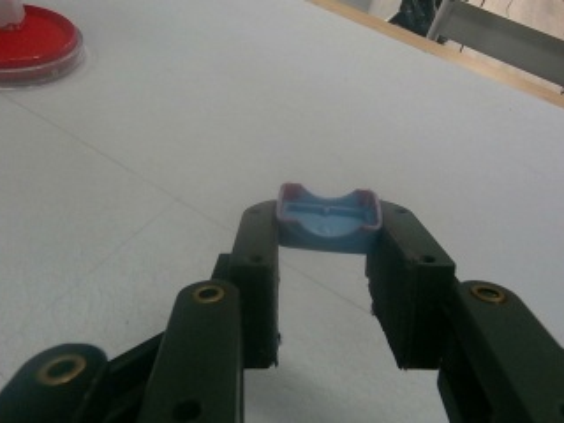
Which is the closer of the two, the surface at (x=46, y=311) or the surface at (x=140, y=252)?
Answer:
the surface at (x=46, y=311)
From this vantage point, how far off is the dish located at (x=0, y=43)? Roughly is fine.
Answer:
0.22 meters
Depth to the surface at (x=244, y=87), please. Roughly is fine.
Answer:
0.26 meters
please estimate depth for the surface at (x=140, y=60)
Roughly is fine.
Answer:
0.26 meters
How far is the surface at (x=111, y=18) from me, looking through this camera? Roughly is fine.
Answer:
0.29 meters
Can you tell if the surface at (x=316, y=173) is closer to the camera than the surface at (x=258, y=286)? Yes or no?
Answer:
no
